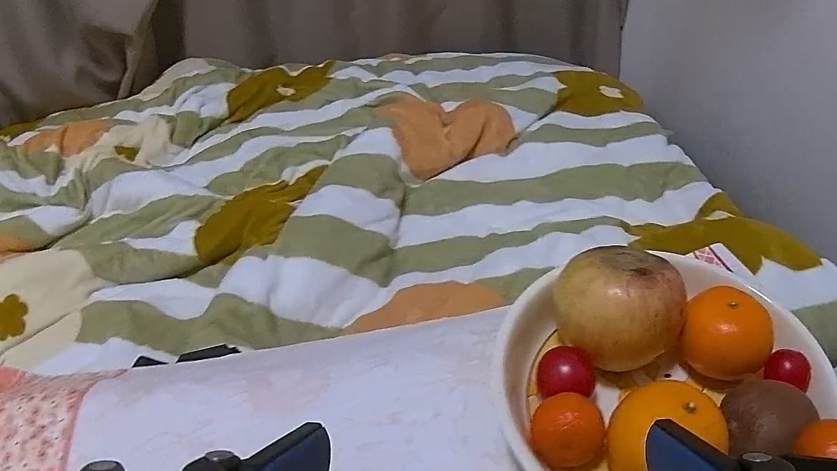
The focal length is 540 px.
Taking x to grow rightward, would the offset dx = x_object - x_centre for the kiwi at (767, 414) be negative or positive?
positive
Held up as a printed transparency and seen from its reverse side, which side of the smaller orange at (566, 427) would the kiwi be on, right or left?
left
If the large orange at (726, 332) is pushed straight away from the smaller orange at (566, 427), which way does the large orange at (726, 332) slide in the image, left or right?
right
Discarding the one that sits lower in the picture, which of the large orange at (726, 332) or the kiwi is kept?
the large orange
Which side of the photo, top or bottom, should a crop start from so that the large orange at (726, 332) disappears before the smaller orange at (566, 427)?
top
